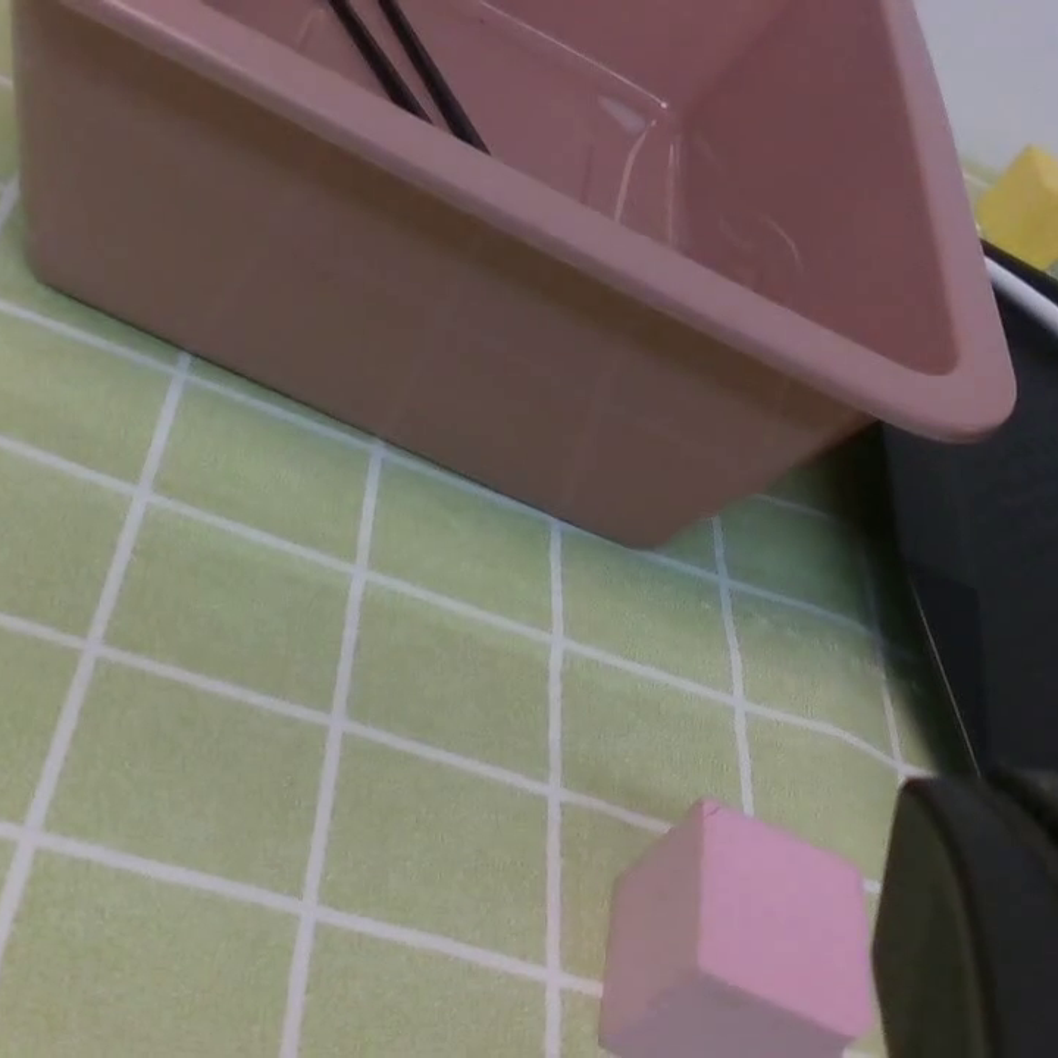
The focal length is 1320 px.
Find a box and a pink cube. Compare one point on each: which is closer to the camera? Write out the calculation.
Box: pixel (472, 324), depth ≈ 26.4 cm
Pink cube: pixel (736, 942), depth ≈ 21.8 cm
Depths: 21.8 < 26.4
Closer: pink cube
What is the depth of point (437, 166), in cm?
22.5
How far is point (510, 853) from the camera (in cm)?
25.0
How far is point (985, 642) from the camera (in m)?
0.359
